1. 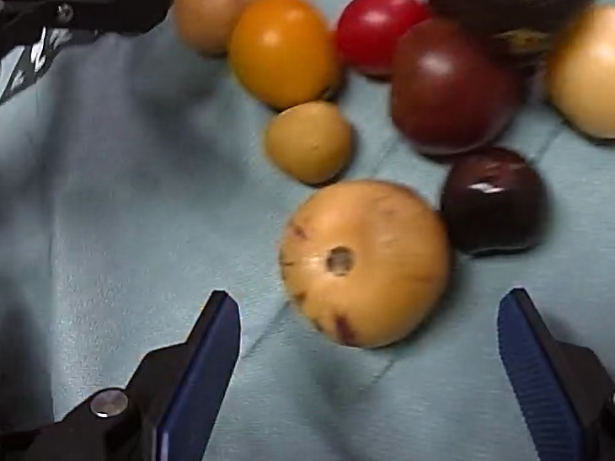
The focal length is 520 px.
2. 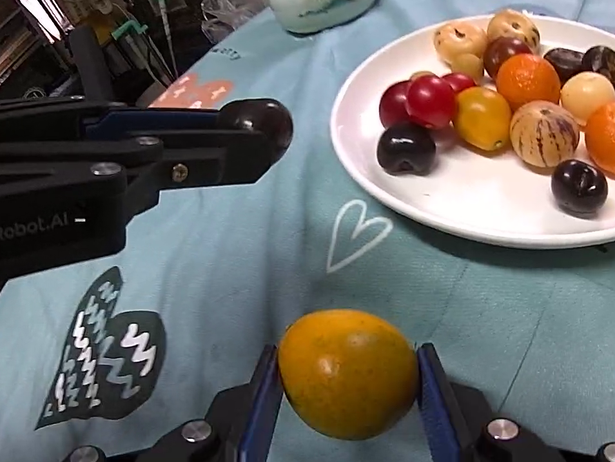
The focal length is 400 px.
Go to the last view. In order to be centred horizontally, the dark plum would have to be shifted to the left.
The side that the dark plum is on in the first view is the right.
